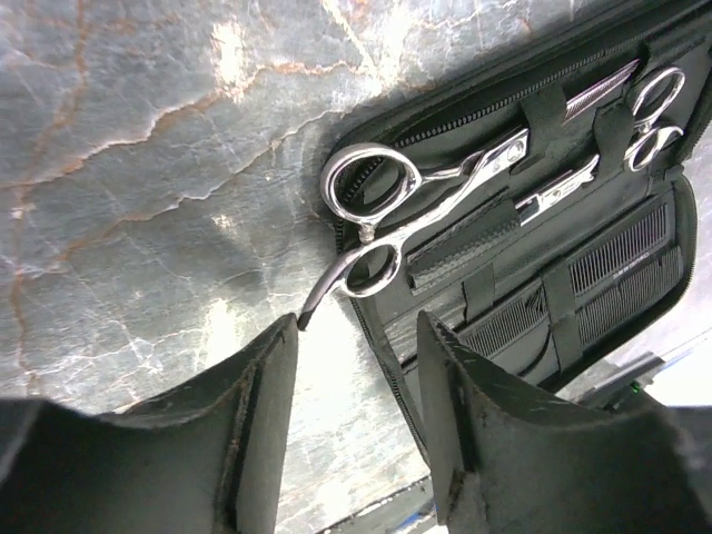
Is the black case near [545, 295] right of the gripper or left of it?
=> Right.
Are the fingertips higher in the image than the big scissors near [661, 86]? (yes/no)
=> No.
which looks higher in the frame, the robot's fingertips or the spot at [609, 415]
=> The robot's fingertips.
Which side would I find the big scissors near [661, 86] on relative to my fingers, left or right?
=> Right.
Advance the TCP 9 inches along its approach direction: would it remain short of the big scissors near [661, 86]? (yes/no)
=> No.
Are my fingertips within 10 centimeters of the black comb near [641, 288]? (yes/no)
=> No.
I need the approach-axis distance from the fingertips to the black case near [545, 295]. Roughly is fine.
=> 6 centimeters.
